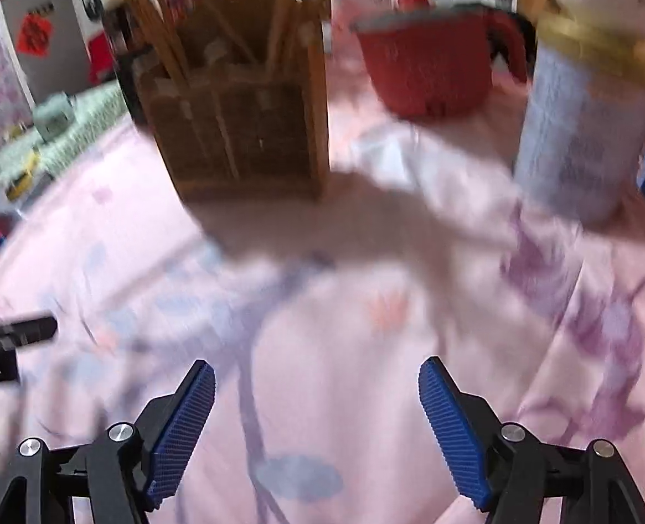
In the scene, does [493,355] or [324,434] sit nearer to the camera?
[324,434]

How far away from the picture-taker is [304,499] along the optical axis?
13.8 centimetres

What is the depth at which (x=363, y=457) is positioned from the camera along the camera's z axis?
0.495 ft

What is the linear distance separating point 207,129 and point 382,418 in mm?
239

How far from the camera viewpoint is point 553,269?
21.9cm

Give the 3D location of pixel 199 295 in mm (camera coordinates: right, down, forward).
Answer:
(-87, 23, 229)

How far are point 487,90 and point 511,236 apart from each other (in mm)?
210

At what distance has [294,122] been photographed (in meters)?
0.234

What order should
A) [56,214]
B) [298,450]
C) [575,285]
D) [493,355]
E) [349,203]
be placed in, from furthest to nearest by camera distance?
[56,214], [349,203], [575,285], [493,355], [298,450]

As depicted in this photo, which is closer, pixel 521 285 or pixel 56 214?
pixel 521 285

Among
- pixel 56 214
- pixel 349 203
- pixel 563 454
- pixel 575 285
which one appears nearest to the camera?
pixel 563 454

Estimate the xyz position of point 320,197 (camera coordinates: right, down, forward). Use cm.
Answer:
(-0.1, -5.4, 28.4)

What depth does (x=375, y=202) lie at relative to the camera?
11.00 inches

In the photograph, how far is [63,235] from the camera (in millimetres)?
294

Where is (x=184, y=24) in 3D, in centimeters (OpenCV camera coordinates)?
(-11.7, -20.7, 22.4)

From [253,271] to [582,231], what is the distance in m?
0.286

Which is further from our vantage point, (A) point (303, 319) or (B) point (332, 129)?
(B) point (332, 129)

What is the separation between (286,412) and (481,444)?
124 mm

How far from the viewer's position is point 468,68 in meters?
0.303

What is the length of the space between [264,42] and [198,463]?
29.8 cm

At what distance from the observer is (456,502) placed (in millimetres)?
128

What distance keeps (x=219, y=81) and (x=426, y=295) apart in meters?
0.207

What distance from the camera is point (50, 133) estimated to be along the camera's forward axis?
3.845 ft
